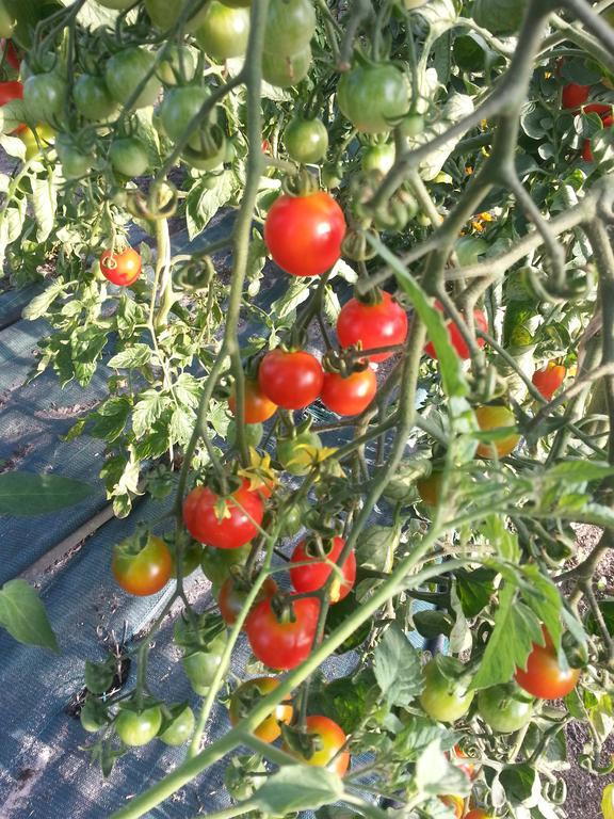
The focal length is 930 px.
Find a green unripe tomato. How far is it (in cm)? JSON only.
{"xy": [445, 691], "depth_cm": 40.9}
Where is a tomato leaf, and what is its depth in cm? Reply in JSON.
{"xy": [507, 640], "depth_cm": 31.9}
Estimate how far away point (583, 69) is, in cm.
49.4
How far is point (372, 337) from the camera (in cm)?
39.5
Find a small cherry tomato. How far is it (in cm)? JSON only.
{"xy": [305, 233], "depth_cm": 35.7}
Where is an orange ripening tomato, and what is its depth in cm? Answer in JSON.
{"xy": [546, 673], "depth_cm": 37.0}
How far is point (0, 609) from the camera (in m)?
0.405
